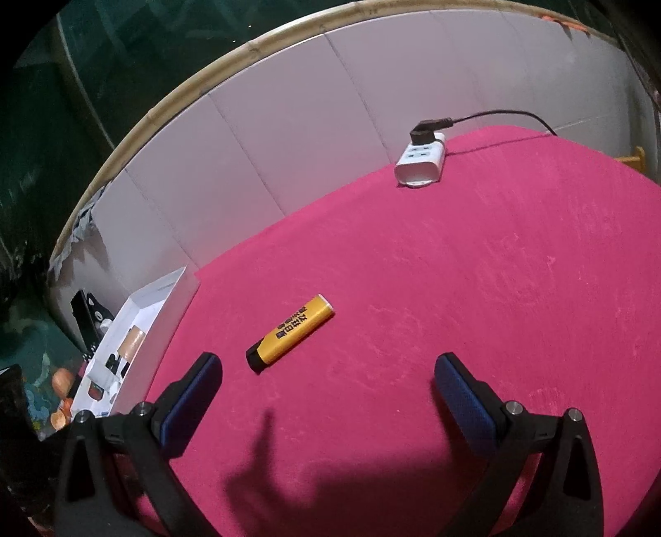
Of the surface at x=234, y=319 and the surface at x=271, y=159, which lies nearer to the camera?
surface at x=234, y=319
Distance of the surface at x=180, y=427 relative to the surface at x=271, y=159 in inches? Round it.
14
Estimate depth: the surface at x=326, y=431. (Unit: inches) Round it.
5
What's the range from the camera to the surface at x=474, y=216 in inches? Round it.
8
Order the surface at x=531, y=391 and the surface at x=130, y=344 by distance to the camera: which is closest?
surface at x=531, y=391
